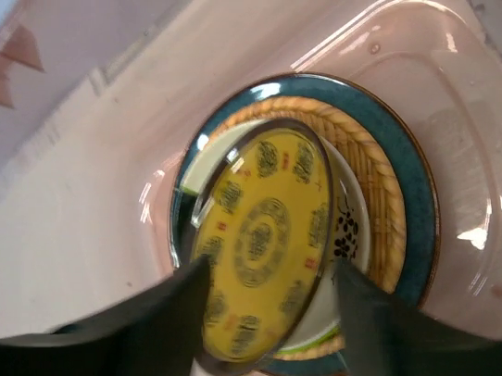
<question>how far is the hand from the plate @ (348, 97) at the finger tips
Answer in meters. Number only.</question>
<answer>0.130</answer>
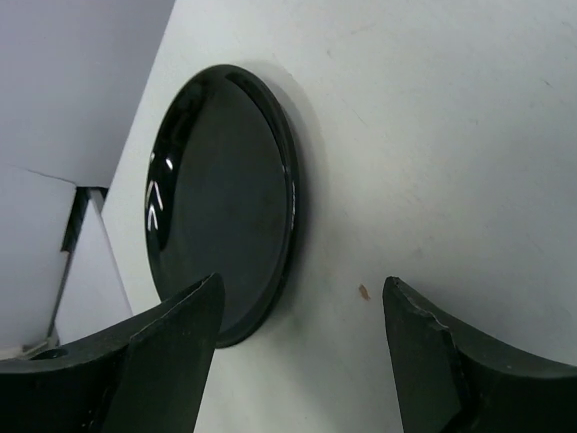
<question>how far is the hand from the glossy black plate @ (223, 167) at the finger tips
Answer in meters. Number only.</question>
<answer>0.098</answer>
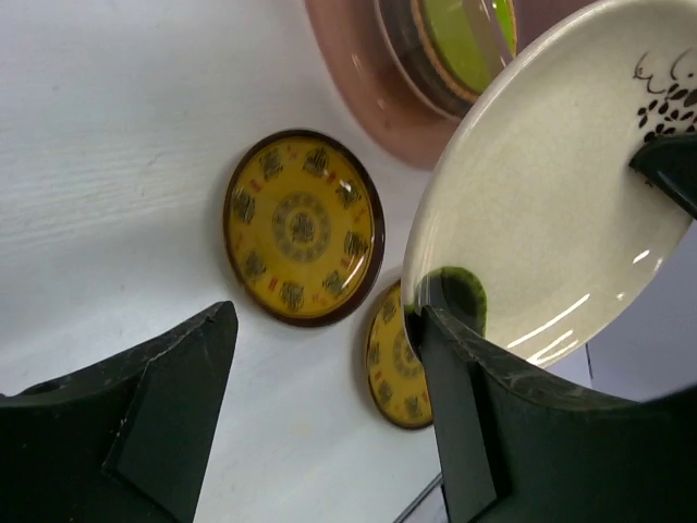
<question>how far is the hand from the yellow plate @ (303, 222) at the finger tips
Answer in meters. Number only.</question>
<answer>0.194</answer>
